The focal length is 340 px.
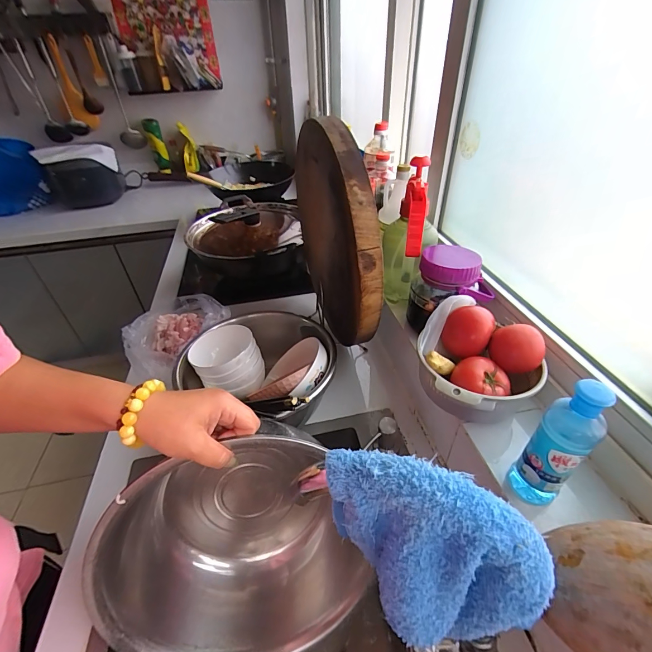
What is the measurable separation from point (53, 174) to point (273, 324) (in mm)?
1532

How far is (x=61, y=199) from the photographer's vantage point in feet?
5.145

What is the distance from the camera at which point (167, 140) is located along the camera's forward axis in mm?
1739

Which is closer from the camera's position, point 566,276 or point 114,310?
point 566,276

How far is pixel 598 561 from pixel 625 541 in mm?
28

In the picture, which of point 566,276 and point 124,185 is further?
point 124,185

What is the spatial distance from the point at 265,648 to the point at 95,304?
1606 mm

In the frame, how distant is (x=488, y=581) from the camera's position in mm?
226

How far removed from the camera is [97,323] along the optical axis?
5.256ft

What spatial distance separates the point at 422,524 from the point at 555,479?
0.239 meters

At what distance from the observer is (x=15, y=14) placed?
1438 millimetres

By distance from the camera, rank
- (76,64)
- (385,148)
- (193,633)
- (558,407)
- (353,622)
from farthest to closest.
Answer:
1. (76,64)
2. (385,148)
3. (353,622)
4. (193,633)
5. (558,407)

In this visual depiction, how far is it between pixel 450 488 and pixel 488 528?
0.095ft

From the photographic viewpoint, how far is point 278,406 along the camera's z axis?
0.485m

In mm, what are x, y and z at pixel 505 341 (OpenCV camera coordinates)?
(238, 20, 457)

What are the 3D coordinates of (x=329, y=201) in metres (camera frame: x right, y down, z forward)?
(0.005, -0.207, 0.574)

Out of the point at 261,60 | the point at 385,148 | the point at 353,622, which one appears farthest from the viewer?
the point at 261,60

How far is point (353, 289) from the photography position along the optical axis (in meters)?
0.536

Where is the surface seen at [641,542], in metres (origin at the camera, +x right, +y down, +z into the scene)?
(0.237, 0.163, 0.260)

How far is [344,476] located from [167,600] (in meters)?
0.411

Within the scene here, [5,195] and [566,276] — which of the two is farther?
[5,195]

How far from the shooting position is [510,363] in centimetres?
46.1

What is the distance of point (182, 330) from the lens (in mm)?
723
